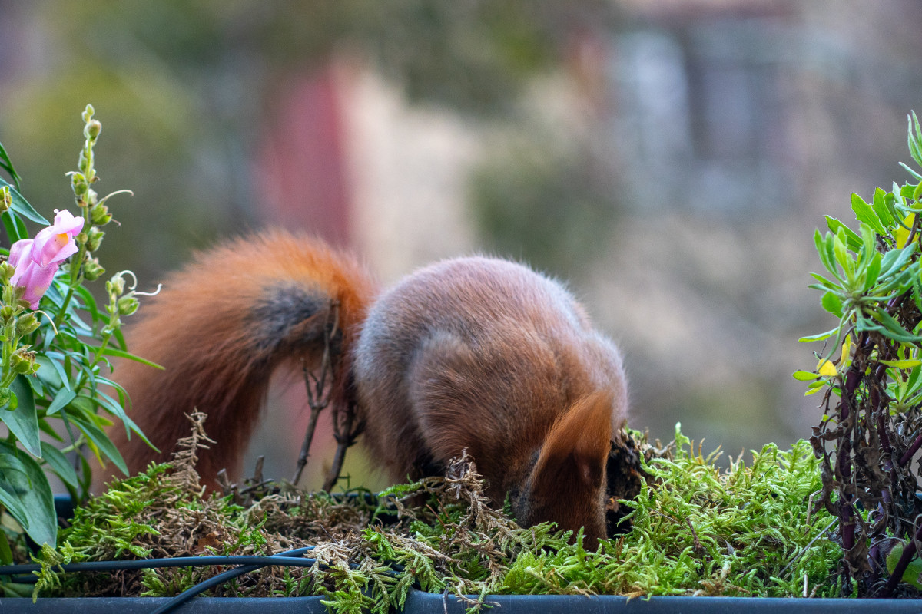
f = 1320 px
What depth does the camera see the red squirrel seen at x=391, y=368 at (inches)? No need to be exact. -> 26
Calculate the distance from pixel x=892, y=444 to the red squirrel seen at x=391, y=368. Measure in inches. No need to be exact. -> 10
Looking at this photo, what's the depth of pixel x=920, y=381 (inches)? No need to be exact. -> 19
what is distance of pixel x=169, y=397 to the camera
Measure in inches. No need to be exact. -> 28
Guess how far pixel x=860, y=486 is from the lens. Measure in inches. No need to be exact. -> 20
Given 50 inches, is pixel x=892, y=444 nearer the camera than that? -> Yes
